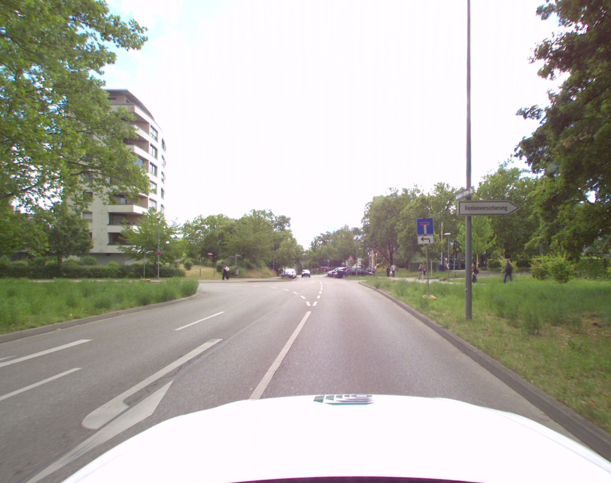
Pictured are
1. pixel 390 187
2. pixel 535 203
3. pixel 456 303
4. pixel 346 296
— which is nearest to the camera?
pixel 535 203

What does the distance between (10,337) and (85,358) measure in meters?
2.87

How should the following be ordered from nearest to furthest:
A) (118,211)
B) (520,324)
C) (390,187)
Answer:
(520,324) < (118,211) < (390,187)

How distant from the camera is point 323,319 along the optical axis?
9.56 m

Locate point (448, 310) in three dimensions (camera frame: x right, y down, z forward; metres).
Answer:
(3.93, 1.85, 9.42)

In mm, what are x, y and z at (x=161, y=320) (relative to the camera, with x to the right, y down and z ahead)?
(-3798, 2109, 9948)

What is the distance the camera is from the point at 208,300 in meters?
15.2

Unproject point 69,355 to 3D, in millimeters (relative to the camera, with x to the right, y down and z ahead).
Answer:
(-3930, 1907, 6384)

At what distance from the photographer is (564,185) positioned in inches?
254

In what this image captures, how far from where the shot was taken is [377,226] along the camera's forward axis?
72851 millimetres

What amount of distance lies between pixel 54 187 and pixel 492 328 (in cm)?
2070

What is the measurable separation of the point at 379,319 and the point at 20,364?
7.19 metres

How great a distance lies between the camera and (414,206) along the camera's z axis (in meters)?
51.7

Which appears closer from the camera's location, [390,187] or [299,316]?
[299,316]

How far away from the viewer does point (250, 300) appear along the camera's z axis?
15.4 metres

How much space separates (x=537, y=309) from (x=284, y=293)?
12.7 meters

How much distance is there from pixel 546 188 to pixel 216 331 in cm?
775

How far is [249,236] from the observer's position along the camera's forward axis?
47.1 meters

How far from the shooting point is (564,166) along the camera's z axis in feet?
19.8

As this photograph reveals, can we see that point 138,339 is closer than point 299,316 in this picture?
Yes

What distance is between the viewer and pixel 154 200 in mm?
58971

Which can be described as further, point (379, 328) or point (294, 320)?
point (294, 320)

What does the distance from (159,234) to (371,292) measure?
85.5 feet
